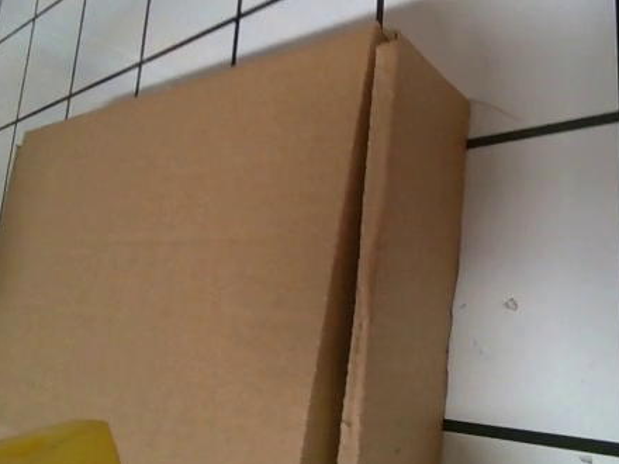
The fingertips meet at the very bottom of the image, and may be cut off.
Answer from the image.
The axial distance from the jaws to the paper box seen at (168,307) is 102 millimeters.
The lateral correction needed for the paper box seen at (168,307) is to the left.
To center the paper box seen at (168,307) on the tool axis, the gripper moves 79 millimeters left and 39 millimeters down.
